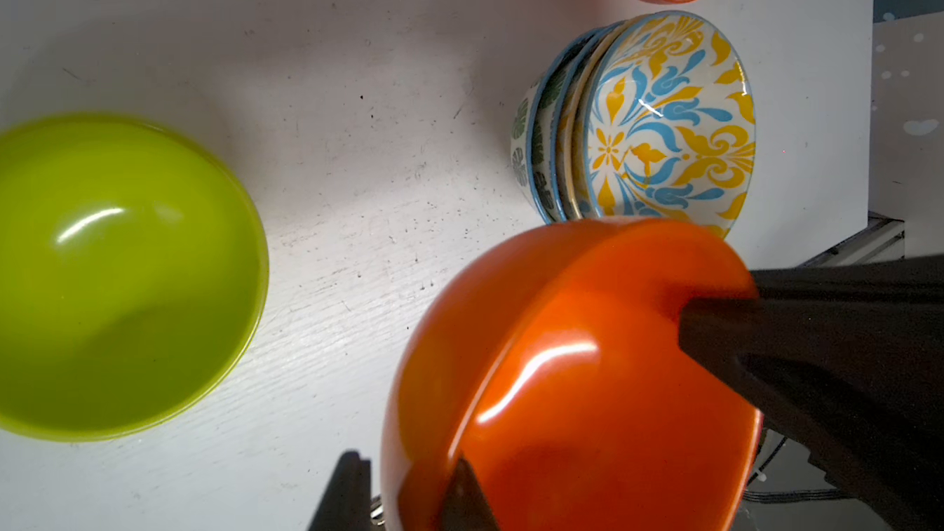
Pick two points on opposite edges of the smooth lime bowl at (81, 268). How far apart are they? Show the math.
Real span ≈ 10.9 cm
Edges: (71, 116), (93, 439)
Span in the image = √((93 - 71)² + (439 - 116)²) = 324 px
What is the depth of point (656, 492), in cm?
13.7
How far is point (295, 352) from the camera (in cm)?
25.9
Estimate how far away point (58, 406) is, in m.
0.175
